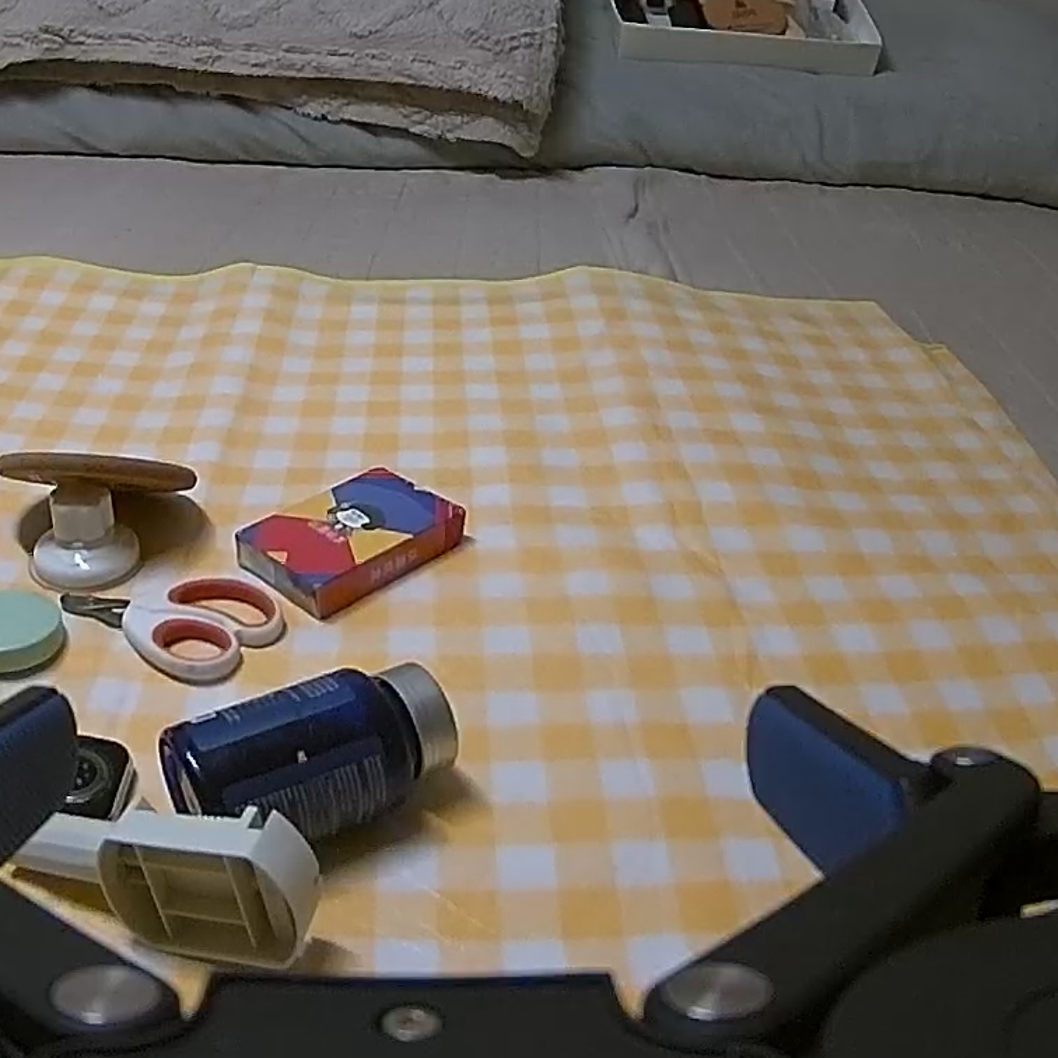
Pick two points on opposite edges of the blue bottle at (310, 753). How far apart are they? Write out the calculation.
True size ≈ 5.3 cm
Edges: (288, 686), (338, 838)
Apparent size = √((338 − 288)² + (838 − 686)²) = 160 px
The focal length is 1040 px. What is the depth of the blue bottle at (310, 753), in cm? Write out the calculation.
Depth = focal length × true size / apparent size = 1040 × 5.3 / 160 = 34.5 cm
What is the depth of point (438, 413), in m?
0.619
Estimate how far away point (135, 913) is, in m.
0.281
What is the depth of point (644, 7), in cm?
111.8
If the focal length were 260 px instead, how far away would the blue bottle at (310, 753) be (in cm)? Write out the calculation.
Depth = focal length × true size / apparent size = 260 × 5.3 / 160 = 8.6 cm
